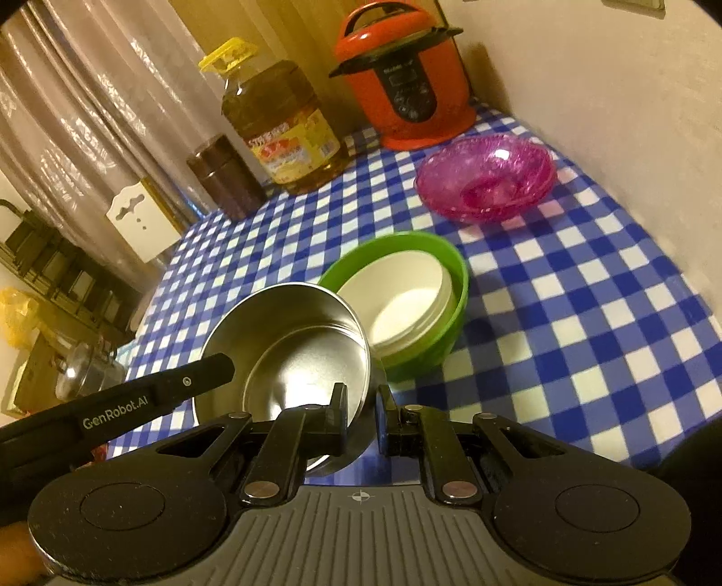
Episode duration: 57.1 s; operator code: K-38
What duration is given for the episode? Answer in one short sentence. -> The episode duration is 57.1 s.
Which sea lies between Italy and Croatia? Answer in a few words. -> The Adriatic Sea
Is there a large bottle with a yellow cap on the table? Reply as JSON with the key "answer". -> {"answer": "yes"}
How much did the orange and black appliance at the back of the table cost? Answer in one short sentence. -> I can't tell its price from the photo.
What's the range from the camera to the pink bowl seen at (485, 178)? -> 41.7 cm
What's the distance to the green bowl seen at (433, 347) from the camera position? -> 24.5 cm
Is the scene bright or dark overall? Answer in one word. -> Bright
Let me know the depth of point (575, 63). -> 25.2 cm
